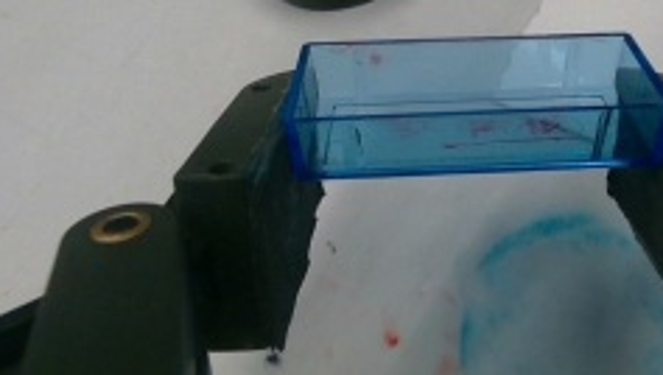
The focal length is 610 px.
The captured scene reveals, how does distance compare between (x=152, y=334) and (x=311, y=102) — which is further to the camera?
(x=311, y=102)

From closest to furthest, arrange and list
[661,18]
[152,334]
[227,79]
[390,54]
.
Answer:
[152,334], [390,54], [661,18], [227,79]

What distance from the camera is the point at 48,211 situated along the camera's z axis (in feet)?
0.619

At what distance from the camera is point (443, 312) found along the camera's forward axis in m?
0.122

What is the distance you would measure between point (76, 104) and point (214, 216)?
0.147 metres

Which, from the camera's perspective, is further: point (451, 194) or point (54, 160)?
point (54, 160)

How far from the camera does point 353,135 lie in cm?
8.1

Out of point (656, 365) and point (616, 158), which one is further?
point (656, 365)

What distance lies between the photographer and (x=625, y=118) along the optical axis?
2.97 inches

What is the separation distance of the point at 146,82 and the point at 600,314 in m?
0.147

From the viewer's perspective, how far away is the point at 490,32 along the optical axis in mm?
144

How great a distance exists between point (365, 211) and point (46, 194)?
104mm

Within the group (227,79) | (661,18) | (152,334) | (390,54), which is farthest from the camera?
(227,79)

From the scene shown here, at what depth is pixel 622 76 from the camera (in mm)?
85

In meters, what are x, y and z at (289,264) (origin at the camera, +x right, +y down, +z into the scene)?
(-0.005, 0.011, 0.088)

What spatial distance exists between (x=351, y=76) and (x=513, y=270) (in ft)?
0.167

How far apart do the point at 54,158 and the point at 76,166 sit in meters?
0.011

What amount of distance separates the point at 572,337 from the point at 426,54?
5.8 cm

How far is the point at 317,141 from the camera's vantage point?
3.29 inches

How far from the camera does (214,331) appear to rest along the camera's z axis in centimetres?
8.2

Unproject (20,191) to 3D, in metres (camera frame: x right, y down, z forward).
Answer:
(-0.091, 0.001, 0.198)

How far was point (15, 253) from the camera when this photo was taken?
18.7 cm

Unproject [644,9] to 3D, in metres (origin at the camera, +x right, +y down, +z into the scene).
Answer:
(0.071, -0.040, 0.127)
